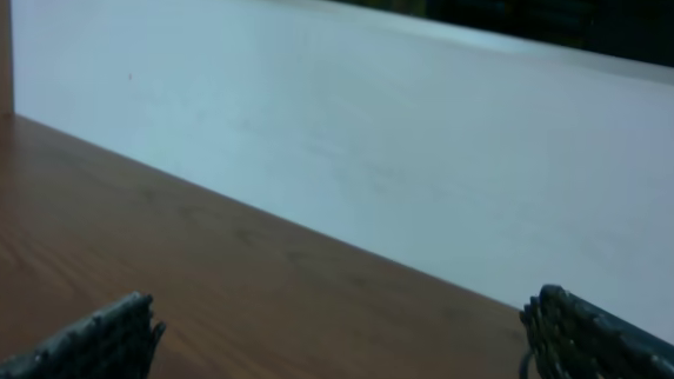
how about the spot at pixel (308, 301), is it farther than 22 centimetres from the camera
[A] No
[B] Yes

B

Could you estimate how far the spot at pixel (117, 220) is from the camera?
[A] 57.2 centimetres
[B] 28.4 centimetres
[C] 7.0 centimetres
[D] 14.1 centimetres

A

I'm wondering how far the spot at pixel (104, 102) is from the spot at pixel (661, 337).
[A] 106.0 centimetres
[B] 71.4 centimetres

A

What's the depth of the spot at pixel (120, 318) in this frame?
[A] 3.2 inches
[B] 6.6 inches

A

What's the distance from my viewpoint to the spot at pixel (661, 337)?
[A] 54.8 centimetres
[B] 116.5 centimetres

A

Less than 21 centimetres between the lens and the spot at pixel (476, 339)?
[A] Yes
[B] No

B

